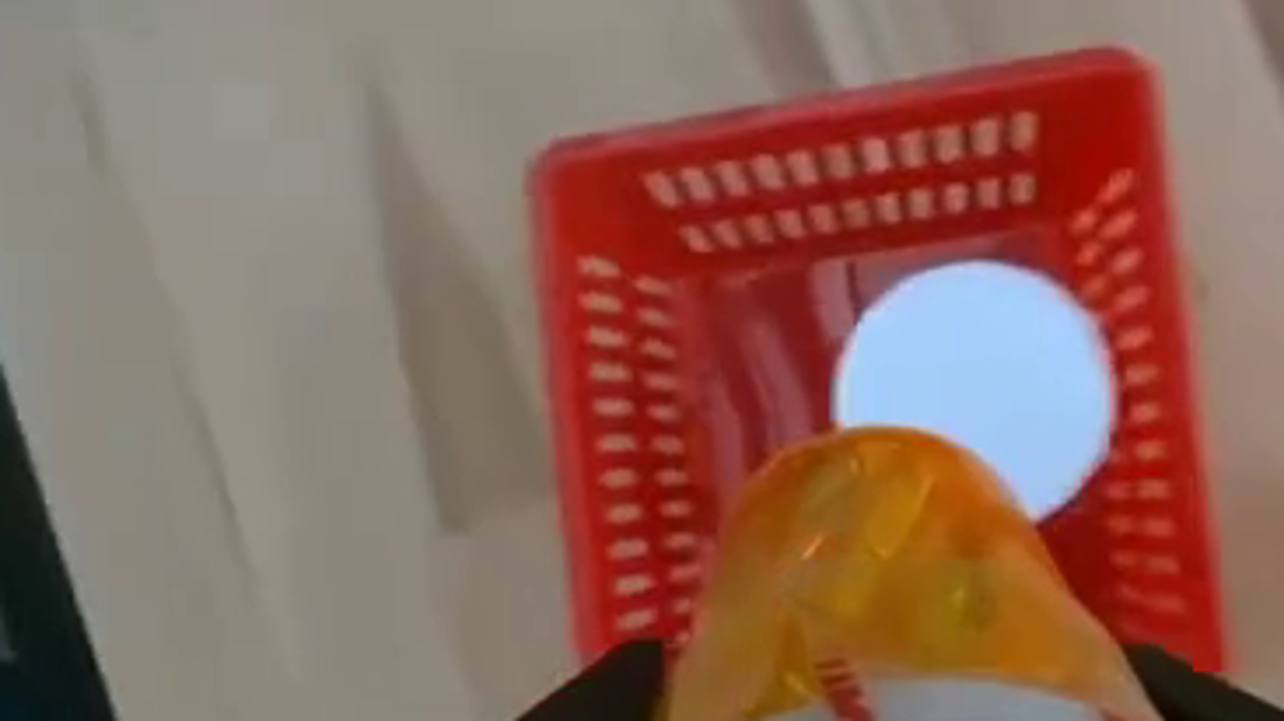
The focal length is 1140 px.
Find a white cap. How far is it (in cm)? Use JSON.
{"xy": [970, 365], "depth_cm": 18.6}
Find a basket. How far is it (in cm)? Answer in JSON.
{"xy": [729, 225], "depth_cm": 22.7}
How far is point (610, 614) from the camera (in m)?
0.208
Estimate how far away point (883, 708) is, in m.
0.067
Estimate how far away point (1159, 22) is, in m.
0.246
